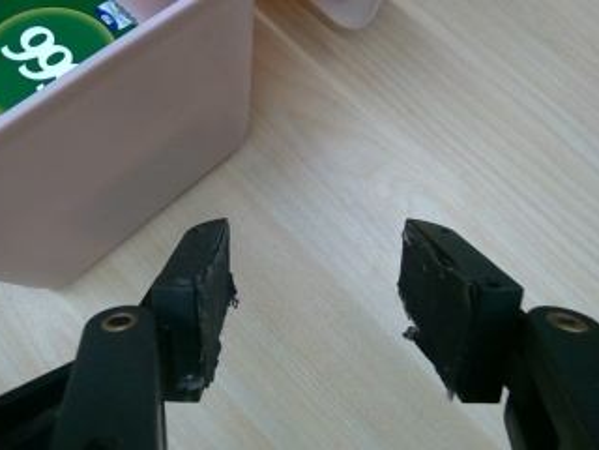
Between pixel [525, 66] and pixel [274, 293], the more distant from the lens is pixel [525, 66].
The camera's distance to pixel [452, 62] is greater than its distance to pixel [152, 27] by 0.164m.
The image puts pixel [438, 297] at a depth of 0.086m.
